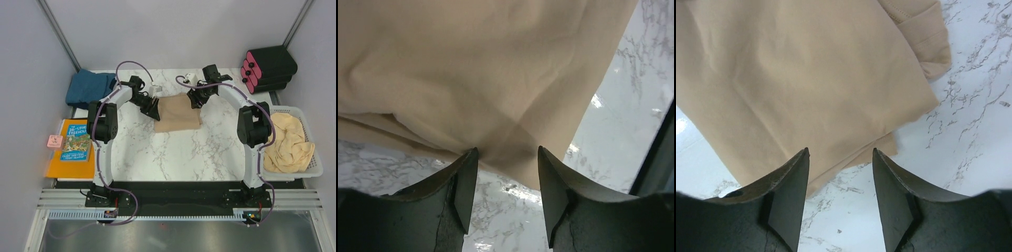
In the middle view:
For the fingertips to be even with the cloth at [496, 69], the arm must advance 0.032 metres.
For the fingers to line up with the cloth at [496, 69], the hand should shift 0.006 metres left.
